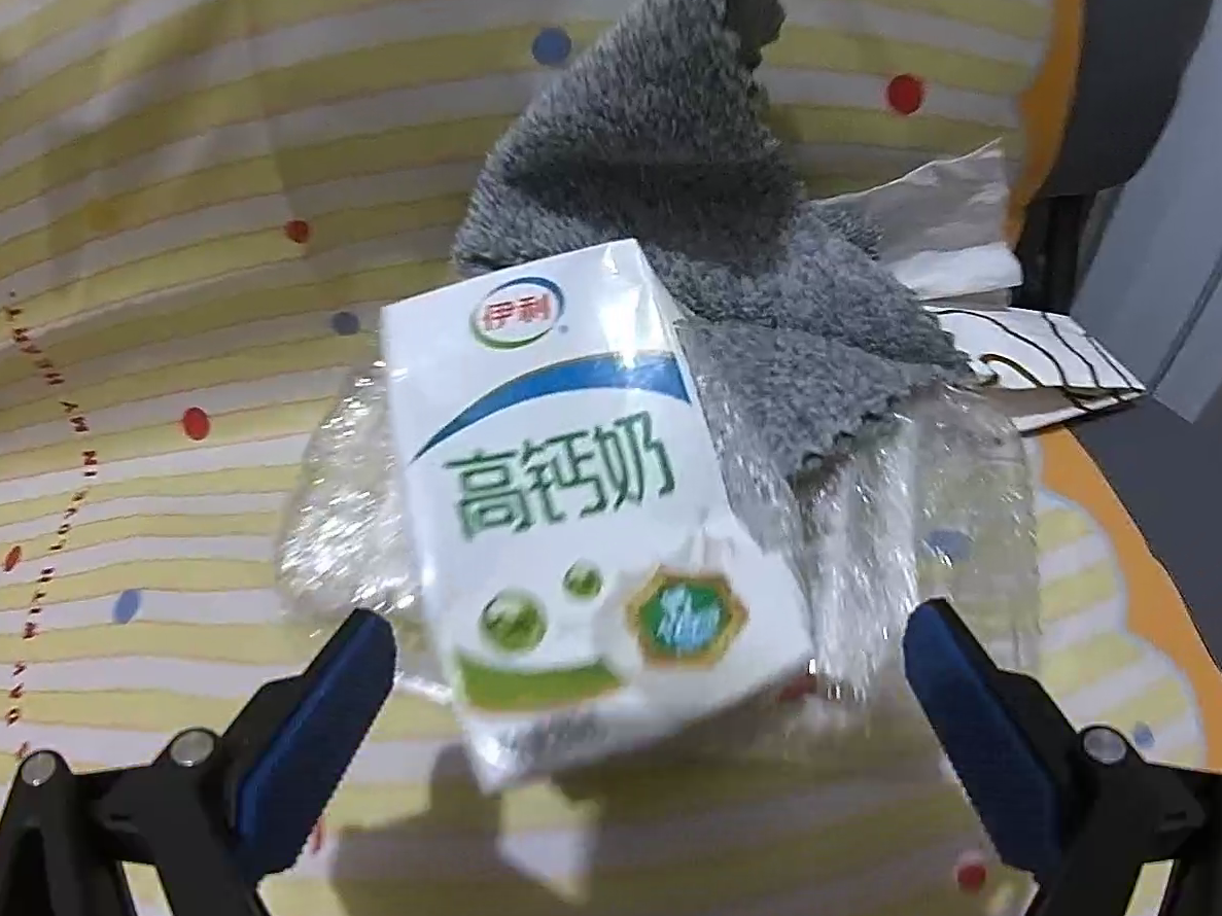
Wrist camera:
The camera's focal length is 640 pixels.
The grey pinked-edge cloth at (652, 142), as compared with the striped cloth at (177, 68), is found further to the right in the image.
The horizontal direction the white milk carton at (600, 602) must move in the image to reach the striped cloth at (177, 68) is left.
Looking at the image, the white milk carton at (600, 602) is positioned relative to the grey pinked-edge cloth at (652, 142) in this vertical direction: down.
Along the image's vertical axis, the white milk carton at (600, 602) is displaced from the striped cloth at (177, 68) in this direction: down.
